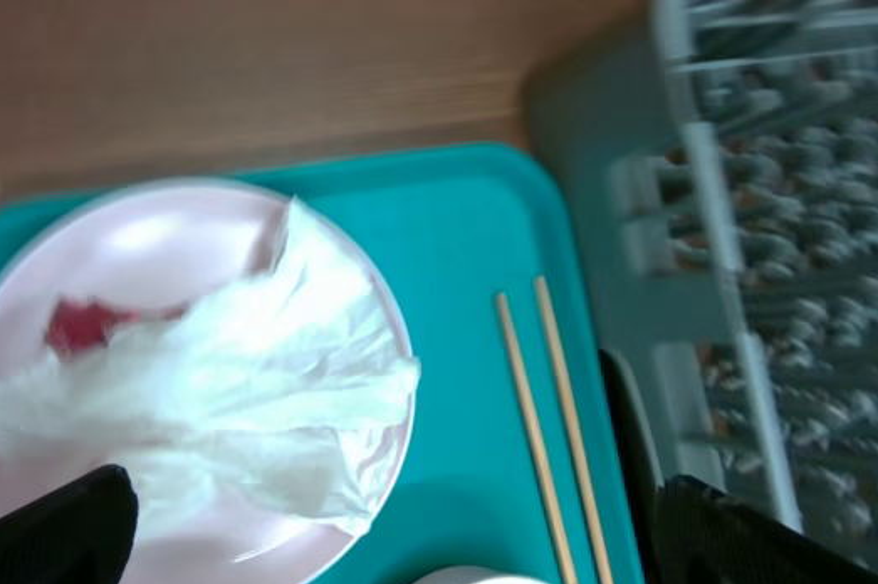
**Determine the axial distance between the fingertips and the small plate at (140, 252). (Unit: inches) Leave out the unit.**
5.9

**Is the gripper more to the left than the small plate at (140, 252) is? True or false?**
False

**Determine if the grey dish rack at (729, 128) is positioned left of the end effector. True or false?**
False

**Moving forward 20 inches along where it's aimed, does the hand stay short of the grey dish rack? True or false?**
False

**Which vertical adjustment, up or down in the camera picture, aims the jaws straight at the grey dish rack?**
up

